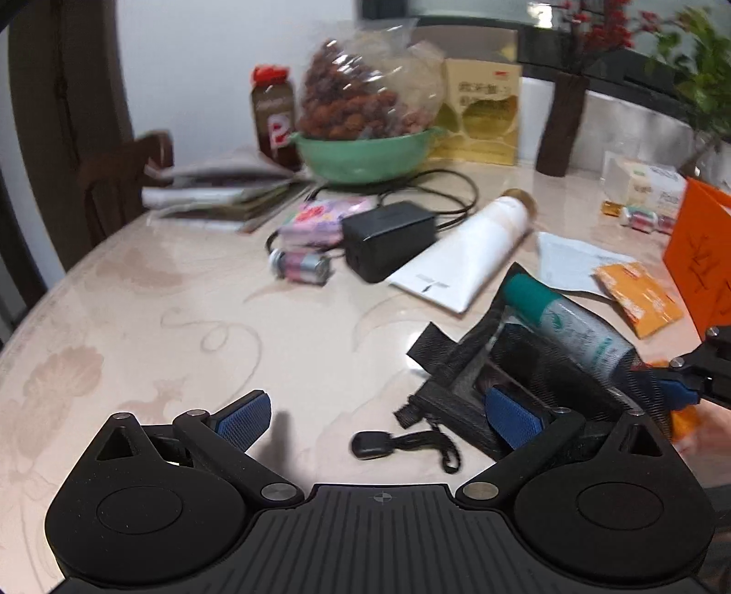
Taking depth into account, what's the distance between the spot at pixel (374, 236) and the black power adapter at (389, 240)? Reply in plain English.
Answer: Straight-line distance, the spot at pixel (374, 236) to the black power adapter at (389, 240): 1.3 centimeters.
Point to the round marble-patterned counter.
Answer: (160, 292)
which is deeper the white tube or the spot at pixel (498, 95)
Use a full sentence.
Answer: Of the white tube and the spot at pixel (498, 95), the more remote from the camera is the spot at pixel (498, 95).
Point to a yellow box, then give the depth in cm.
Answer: (485, 112), 43.5 centimeters
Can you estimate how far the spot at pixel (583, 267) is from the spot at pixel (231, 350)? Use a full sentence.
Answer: Going straight from the spot at pixel (231, 350) to the spot at pixel (583, 267) covers 27.0 centimeters.
